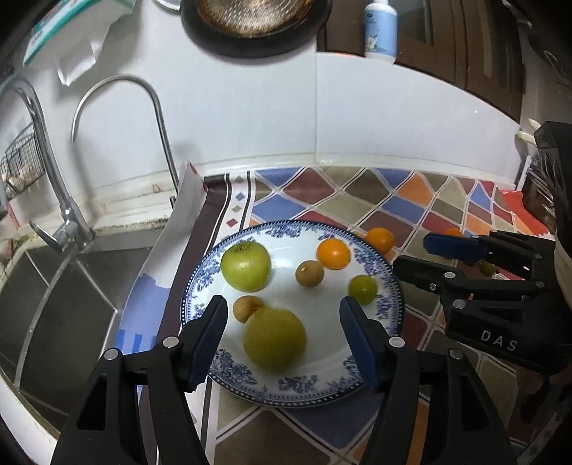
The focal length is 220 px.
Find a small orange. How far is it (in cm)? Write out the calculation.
Pixel: (332, 252)
Edges: (321, 242), (345, 266)
Apparent size = √((345 − 321)² + (266 − 242)²) = 34 px
Physical size ≈ 3.7 cm
Distance from the camera = focal length × physical size / apparent size = 220 × 3.7 / 34 = 23.9 cm
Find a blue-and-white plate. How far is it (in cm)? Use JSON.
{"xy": [326, 373], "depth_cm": 14.8}
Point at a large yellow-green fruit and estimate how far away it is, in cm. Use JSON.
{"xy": [275, 334], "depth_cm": 14.1}
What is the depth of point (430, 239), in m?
0.153
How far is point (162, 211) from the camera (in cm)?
36.8
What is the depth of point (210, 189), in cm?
37.1
